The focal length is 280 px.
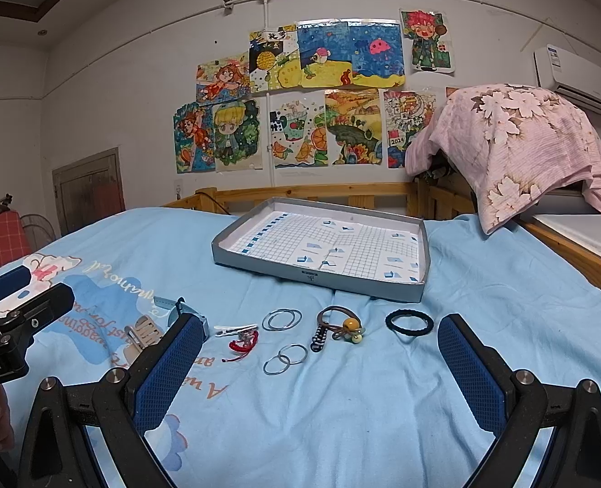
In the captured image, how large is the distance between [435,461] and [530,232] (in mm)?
493

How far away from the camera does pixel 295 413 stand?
207 mm

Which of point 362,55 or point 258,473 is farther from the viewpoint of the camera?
point 362,55

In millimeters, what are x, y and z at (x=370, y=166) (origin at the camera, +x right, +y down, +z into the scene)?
(325, -363, 1241)

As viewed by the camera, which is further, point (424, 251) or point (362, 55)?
point (362, 55)

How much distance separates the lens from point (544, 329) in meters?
0.186

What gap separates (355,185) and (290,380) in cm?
109.9

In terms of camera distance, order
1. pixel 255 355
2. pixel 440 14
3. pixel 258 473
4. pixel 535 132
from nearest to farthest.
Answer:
pixel 258 473 < pixel 255 355 < pixel 535 132 < pixel 440 14

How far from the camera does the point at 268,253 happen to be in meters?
0.493

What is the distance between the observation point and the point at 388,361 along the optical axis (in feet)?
0.826

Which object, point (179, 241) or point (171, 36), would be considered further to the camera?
point (171, 36)

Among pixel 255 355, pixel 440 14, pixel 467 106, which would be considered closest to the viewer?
pixel 255 355

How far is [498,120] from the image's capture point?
45.3 centimetres

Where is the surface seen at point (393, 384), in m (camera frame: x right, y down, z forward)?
(0.082, 0.130, 0.223)

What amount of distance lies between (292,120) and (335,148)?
24.5cm

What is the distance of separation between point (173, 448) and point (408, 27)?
5.215ft

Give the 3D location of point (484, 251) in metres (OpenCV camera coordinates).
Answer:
(0.308, 0.016, 0.398)

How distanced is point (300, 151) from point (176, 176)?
0.703m

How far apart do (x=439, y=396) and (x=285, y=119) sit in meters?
1.278

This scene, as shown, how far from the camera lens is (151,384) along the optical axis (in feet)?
0.217

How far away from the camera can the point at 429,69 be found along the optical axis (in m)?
1.039

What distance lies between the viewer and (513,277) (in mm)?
299

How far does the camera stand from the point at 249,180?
135.3cm
